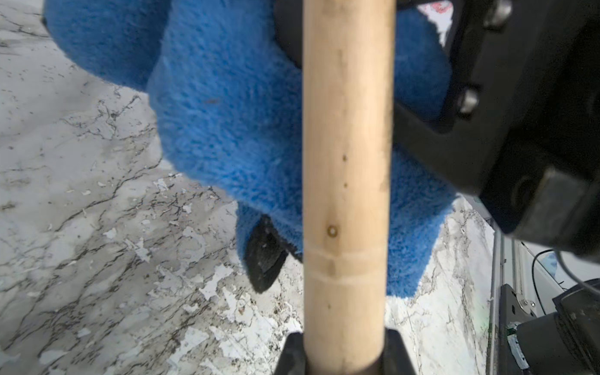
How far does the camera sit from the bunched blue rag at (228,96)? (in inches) Close to 3 in.
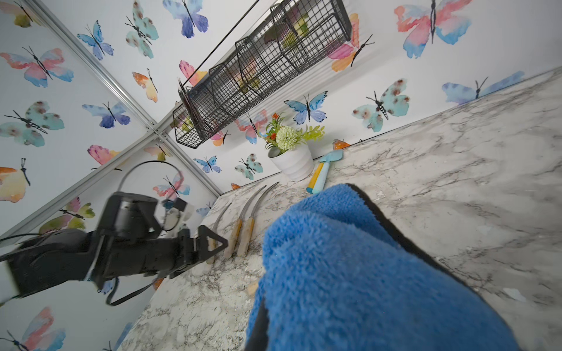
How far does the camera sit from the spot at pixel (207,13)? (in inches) Close to 21 in.
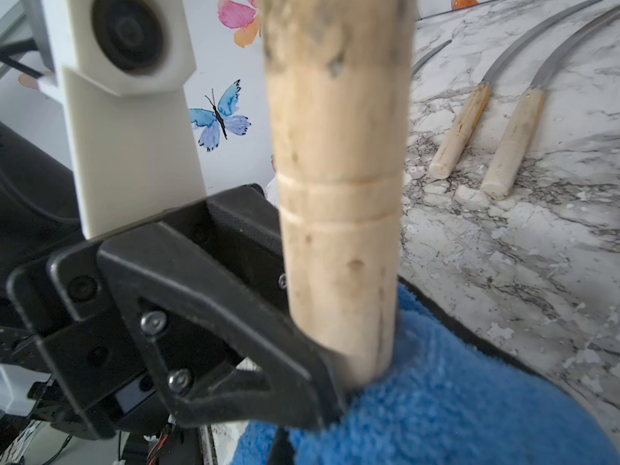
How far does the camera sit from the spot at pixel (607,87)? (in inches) Close to 11 in.
